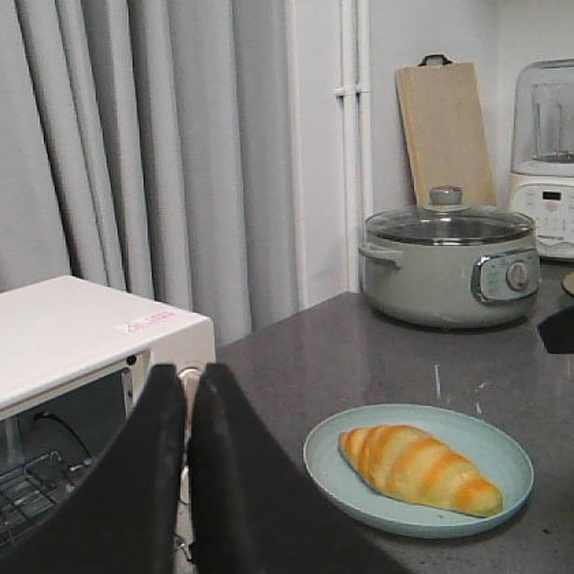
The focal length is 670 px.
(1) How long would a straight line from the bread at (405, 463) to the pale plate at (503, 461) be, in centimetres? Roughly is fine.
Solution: ~11 centimetres
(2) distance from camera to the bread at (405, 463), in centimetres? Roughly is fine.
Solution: ~59 centimetres
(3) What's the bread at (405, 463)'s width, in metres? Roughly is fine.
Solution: ~0.06 metres
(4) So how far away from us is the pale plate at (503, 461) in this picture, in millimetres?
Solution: ~633 millimetres
